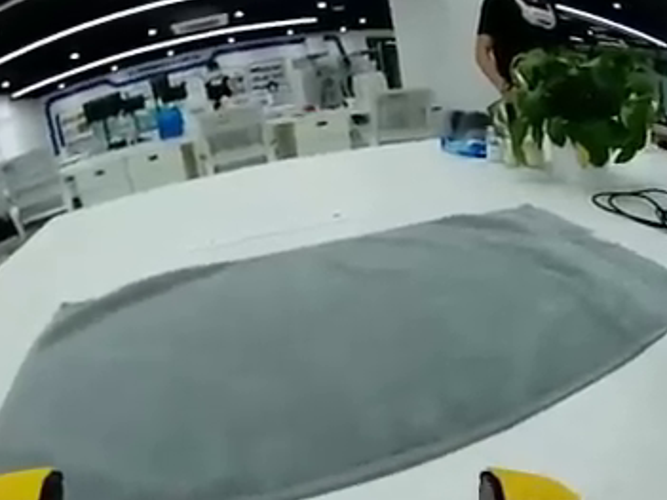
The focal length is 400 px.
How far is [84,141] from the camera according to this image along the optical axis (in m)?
5.324

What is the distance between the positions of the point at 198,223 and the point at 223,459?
20.81 inches

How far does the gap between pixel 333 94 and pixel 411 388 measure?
3.637 m

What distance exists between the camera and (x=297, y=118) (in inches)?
110.60

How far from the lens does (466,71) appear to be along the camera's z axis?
10.042 feet

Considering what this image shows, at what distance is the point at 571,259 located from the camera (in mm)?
432

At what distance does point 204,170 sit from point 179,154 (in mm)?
229

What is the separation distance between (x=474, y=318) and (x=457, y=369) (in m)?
0.073

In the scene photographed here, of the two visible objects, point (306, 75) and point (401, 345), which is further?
point (306, 75)

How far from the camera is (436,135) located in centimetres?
299.7

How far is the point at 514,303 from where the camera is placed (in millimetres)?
357

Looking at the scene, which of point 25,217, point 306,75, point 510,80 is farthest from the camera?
point 306,75

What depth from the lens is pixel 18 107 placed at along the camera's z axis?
4.943m

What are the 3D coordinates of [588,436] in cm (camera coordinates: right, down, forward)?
(17.1, 11.4, 20.4)

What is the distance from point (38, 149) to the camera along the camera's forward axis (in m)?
2.247

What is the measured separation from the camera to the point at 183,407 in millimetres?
266

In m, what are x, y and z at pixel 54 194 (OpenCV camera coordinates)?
(-1.960, -0.449, 2.354)

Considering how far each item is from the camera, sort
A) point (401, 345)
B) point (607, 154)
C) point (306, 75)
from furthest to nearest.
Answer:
point (306, 75) → point (607, 154) → point (401, 345)

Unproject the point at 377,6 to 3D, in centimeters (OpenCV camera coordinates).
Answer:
(81.3, -402.2, 576.1)

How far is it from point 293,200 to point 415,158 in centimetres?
41.4

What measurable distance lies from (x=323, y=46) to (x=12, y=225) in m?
5.417

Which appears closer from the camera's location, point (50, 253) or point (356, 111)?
point (50, 253)

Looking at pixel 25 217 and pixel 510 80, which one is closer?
pixel 510 80
